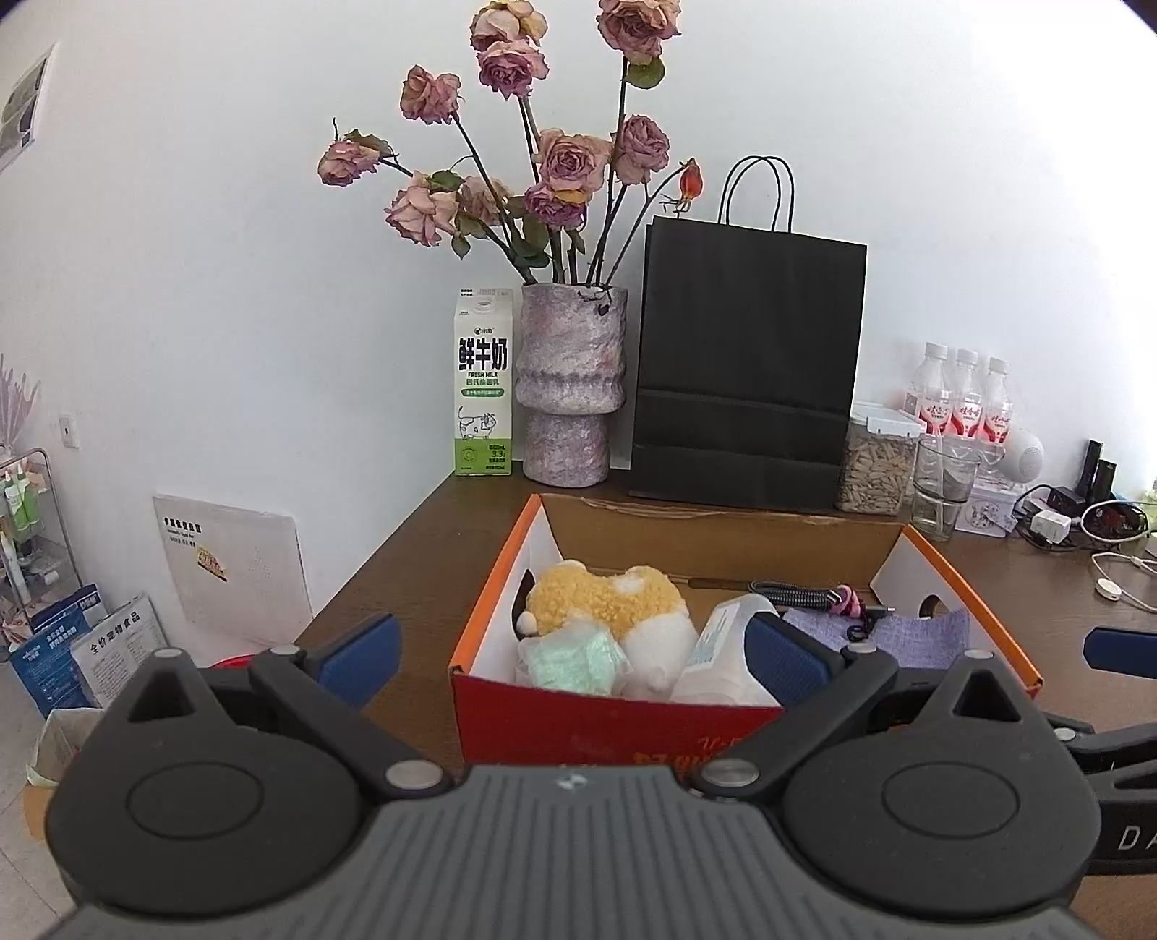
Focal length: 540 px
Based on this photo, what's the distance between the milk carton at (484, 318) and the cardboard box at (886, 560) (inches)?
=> Around 20.2 in, point to point.
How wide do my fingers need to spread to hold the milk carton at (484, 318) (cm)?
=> I'd estimate 7.0 cm.
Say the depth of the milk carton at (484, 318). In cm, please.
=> 62.3 cm or so.
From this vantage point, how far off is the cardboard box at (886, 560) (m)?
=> Somewhere near 0.427 m.
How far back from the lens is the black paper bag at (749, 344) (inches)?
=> Maybe 22.7 in.
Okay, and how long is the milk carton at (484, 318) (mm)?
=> Best guess, 235 mm.
